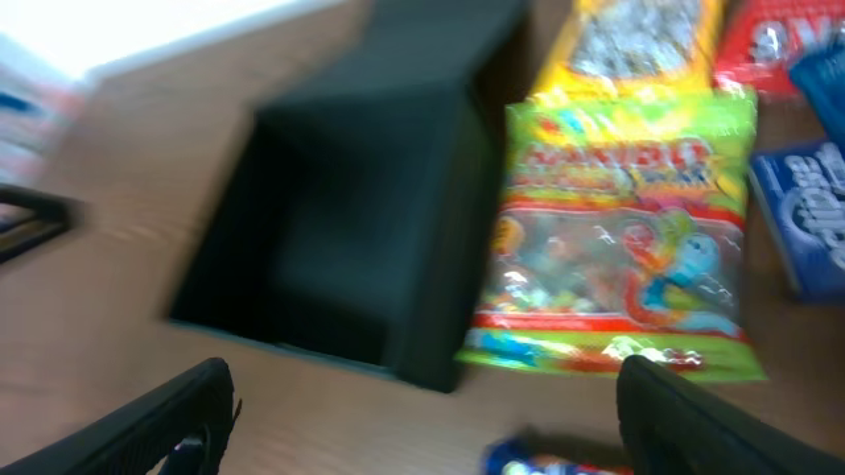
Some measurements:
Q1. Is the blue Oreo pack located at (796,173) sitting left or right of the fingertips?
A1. Right

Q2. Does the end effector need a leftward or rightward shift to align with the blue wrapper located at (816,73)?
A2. Right

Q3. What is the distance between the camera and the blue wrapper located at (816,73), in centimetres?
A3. Around 23.0 cm

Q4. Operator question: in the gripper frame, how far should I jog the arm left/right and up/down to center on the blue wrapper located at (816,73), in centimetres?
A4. Right 21.4 cm / up 5.6 cm

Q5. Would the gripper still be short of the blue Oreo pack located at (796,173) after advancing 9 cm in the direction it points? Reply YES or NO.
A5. YES

